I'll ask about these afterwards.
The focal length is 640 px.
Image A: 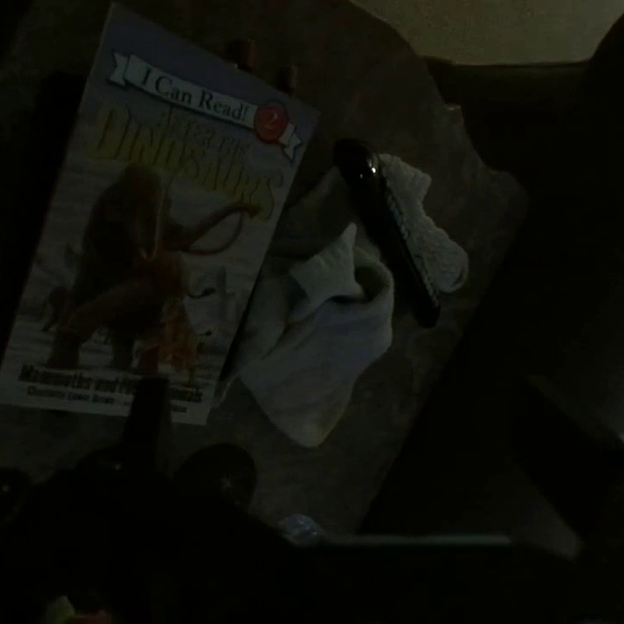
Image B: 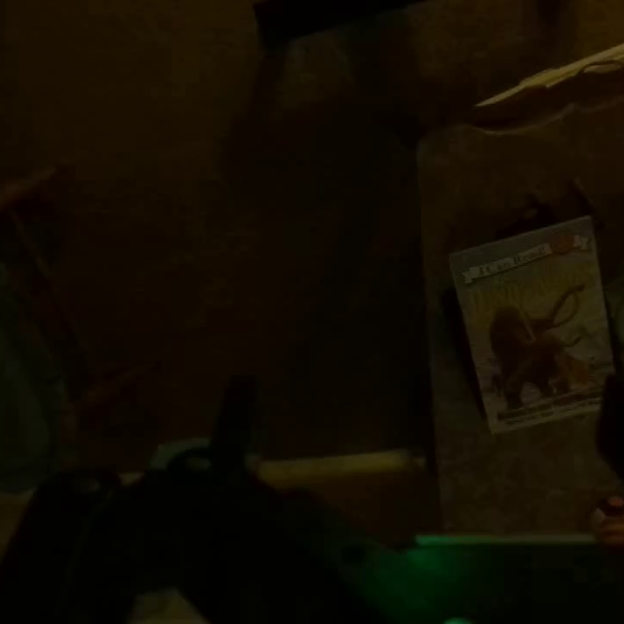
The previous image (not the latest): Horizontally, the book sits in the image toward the left.
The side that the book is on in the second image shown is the right.
